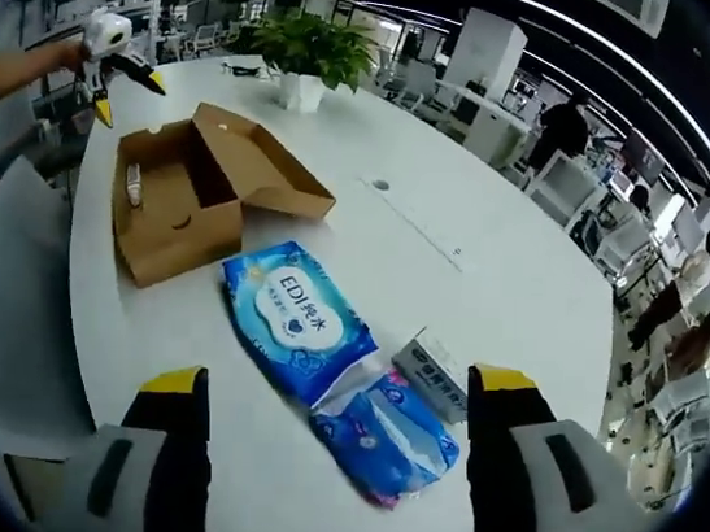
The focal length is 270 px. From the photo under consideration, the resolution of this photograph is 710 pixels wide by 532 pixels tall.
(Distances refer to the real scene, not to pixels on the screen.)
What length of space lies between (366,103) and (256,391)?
3.615 feet

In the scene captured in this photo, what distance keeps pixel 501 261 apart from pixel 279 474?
537 mm

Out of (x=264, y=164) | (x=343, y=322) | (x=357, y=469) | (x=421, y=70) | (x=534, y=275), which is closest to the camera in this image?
(x=357, y=469)

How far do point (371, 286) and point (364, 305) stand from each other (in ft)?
0.12

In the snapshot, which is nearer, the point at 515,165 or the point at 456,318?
the point at 456,318

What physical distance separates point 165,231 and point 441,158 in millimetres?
781

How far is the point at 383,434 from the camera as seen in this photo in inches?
8.26

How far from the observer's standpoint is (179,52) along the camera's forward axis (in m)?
3.31

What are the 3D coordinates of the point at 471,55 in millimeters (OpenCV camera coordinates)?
(2357, -4006, 3760)

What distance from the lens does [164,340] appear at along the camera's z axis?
0.820 ft

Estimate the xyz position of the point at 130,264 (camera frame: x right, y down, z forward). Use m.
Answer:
(-0.255, 0.002, 0.235)

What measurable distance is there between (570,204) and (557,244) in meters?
1.39

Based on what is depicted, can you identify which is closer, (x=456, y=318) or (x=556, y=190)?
(x=456, y=318)

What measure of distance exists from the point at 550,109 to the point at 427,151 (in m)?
2.10

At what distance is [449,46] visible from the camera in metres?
4.11

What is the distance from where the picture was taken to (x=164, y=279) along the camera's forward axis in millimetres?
292

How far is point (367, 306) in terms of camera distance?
36.2 cm

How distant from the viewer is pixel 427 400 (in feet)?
0.95

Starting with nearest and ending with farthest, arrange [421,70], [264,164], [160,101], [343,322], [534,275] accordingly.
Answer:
1. [343,322]
2. [264,164]
3. [534,275]
4. [160,101]
5. [421,70]

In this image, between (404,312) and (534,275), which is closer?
(404,312)

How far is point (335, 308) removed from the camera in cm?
30.5

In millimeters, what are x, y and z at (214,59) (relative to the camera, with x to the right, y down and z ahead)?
(-862, -1294, 1178)

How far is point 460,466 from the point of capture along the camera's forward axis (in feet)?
0.81
